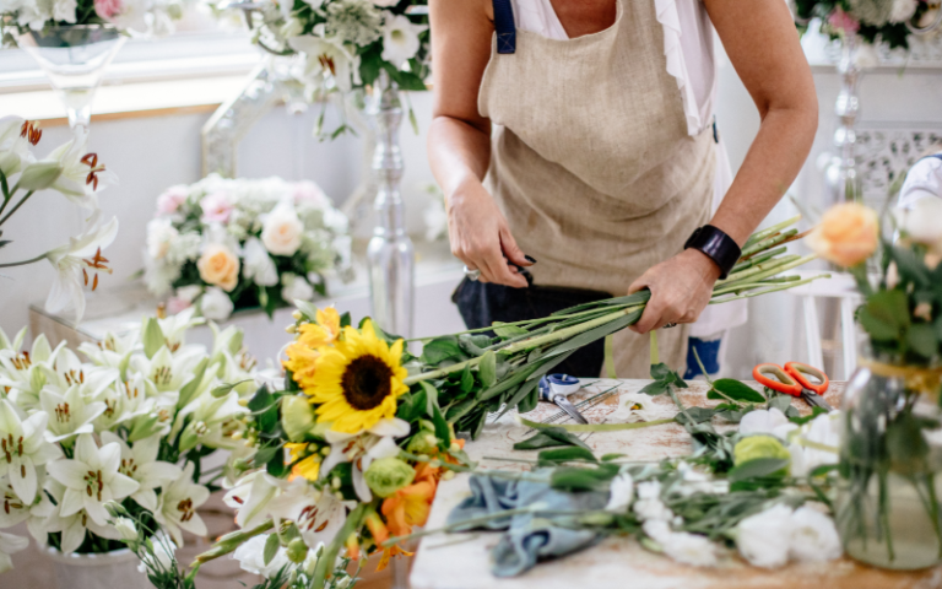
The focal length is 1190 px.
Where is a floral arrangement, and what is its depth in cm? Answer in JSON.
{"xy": [243, 246], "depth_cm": 234.4}
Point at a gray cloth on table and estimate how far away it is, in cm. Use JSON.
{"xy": [526, 525], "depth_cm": 116.8}
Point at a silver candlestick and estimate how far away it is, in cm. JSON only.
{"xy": [389, 221], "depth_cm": 216.4}
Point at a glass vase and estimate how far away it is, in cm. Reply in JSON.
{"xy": [74, 63], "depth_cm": 190.4}
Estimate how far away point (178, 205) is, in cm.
231.5
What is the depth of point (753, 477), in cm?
120.1
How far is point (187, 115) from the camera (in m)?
2.456
